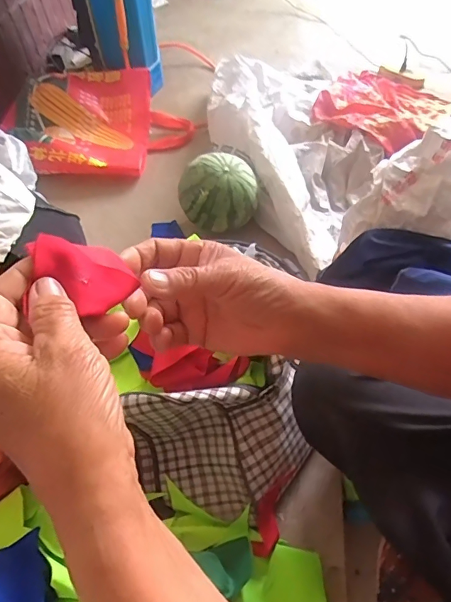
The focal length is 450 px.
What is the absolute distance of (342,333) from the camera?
0.314 metres

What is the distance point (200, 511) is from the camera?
2.155ft

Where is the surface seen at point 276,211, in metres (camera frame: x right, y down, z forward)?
(0.112, -0.196, 0.990)

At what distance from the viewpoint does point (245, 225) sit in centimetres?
106.4

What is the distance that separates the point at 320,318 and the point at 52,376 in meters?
0.181

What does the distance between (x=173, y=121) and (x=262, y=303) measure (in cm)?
109.5

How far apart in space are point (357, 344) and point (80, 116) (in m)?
1.174

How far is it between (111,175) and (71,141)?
0.720ft

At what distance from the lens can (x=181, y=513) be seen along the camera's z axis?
2.161 ft

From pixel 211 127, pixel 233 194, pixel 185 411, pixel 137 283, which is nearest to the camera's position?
pixel 137 283

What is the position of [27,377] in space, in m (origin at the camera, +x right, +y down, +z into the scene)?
(-0.084, 0.033, 0.191)

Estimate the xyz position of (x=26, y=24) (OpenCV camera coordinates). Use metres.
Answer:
(-0.596, -0.826, 1.349)

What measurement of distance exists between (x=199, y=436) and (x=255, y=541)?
16.8 cm

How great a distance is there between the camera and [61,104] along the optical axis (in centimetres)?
122.5

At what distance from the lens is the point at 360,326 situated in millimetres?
313

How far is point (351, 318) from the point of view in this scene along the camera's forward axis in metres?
0.311

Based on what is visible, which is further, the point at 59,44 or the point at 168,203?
the point at 59,44

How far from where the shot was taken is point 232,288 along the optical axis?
291 mm

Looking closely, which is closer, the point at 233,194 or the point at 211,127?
the point at 233,194

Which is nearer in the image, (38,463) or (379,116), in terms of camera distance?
(38,463)

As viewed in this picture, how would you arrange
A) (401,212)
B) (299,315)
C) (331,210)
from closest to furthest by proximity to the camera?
(299,315) < (401,212) < (331,210)

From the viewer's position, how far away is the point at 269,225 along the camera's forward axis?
3.355 feet

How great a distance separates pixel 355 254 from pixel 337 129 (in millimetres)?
485
